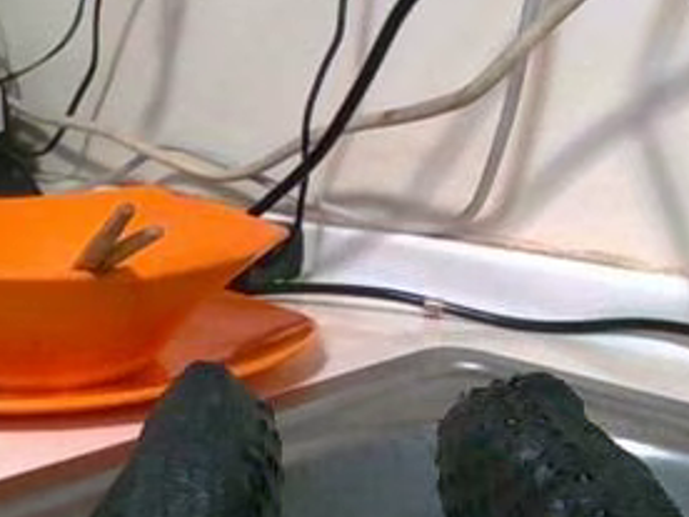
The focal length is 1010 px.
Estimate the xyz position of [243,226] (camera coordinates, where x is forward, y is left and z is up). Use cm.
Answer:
(41.1, 4.2, 1.3)

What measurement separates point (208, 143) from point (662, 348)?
0.34 meters

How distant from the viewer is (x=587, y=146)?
0.50 meters

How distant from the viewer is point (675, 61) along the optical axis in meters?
0.46

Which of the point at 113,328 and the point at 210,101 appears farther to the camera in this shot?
the point at 210,101

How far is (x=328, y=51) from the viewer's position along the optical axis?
1.934 feet

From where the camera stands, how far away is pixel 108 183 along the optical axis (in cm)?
73.1

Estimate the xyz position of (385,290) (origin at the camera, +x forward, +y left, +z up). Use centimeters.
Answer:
(53.4, -2.1, -1.8)

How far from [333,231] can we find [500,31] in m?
0.15

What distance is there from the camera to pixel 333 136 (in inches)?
19.39

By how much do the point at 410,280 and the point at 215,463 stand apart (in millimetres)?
472

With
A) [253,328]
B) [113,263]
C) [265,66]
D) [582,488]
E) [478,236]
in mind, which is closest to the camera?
[582,488]

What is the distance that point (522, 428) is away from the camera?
89mm

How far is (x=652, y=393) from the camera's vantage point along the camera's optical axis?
1.338 feet

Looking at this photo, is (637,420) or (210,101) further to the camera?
(210,101)

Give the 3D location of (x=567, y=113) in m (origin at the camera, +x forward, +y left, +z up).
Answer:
(0.500, -0.108, 0.070)

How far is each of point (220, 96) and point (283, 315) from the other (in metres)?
0.24

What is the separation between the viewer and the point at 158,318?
36.2 cm

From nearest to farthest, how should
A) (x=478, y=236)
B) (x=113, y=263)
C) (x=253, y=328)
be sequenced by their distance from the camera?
(x=113, y=263) < (x=253, y=328) < (x=478, y=236)

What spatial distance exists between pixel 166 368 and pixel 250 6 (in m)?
0.32

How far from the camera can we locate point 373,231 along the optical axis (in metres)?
0.57

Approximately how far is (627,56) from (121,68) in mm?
392

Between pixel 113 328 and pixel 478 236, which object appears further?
pixel 478 236
